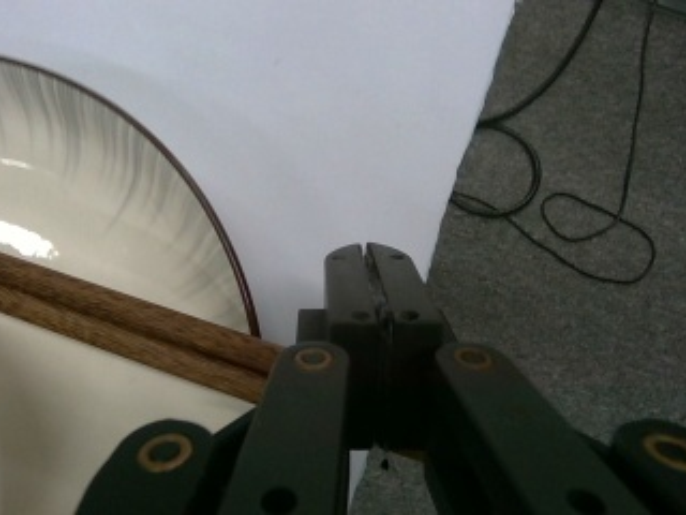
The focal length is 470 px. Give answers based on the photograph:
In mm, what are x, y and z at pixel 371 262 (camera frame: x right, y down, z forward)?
(7, 1, 107)

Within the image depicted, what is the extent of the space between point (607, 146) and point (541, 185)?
0.486 feet

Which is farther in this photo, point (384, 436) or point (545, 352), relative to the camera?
point (545, 352)

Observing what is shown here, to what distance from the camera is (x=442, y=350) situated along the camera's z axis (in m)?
0.074

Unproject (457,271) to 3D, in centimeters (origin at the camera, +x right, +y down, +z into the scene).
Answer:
(19.3, 2.4, 79.8)

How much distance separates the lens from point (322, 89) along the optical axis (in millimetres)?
156

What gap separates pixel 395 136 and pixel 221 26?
70 mm

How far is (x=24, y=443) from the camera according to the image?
4.85 inches

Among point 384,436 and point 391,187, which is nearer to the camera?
point 384,436

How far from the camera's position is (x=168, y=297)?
0.130 m

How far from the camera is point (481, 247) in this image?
2.648 feet

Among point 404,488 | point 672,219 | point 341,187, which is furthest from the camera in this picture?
point 672,219

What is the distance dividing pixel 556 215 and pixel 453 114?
0.747 meters

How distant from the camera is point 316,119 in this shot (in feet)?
0.505

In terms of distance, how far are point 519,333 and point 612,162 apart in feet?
1.173

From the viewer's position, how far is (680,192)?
0.848 metres

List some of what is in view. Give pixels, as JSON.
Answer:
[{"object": "chopsticks", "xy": [86, 316]}]

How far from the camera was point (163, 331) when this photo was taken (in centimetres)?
10.7
